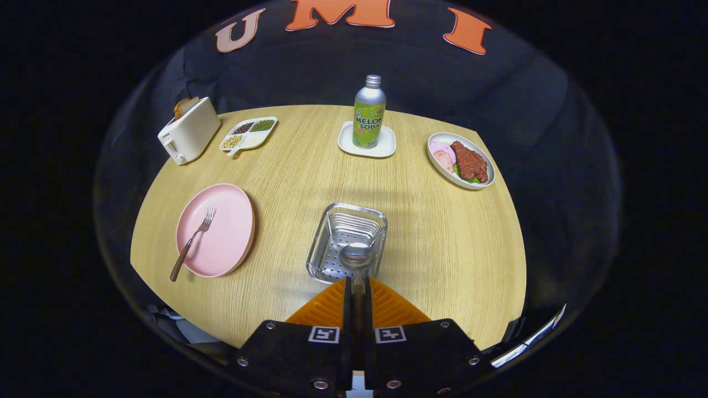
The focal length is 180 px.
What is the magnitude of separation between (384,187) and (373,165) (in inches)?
2.64

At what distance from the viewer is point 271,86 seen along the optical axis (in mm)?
504

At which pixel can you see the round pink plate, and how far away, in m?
(227,242), 0.263 m

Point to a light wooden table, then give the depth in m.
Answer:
[442,242], 0.295 m

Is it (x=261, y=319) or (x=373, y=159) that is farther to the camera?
(x=373, y=159)

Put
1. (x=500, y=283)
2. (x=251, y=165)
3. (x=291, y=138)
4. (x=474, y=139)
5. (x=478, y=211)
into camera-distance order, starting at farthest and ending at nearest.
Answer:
(x=474, y=139) → (x=291, y=138) → (x=251, y=165) → (x=478, y=211) → (x=500, y=283)

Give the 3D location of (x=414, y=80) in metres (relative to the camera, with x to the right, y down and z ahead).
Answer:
(0.183, -0.473, 0.434)

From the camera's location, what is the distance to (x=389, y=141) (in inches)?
16.43

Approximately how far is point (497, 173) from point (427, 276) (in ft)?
1.32

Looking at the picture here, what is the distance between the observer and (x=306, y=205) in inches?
12.64

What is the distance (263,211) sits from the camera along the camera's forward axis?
0.31 meters

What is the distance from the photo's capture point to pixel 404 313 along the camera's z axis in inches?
3.34

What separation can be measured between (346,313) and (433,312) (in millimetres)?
228

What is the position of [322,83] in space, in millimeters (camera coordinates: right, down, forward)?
(-128, -503, 491)

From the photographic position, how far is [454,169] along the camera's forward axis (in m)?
0.39

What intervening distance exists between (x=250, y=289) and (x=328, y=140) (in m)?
0.41

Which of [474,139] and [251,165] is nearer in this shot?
[251,165]

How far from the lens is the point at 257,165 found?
368 millimetres

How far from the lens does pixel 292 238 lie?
0.943ft

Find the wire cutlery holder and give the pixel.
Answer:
(347,241)
